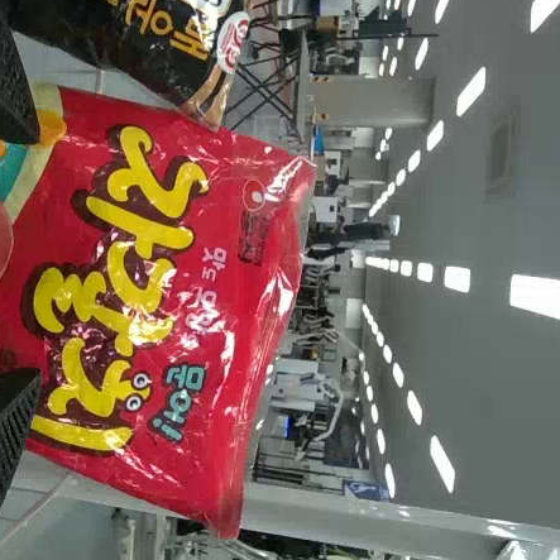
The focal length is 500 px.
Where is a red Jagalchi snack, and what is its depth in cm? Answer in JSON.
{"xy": [147, 287], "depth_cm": 19.7}
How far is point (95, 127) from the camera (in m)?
0.20
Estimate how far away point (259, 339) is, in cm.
22.3
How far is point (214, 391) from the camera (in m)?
0.21
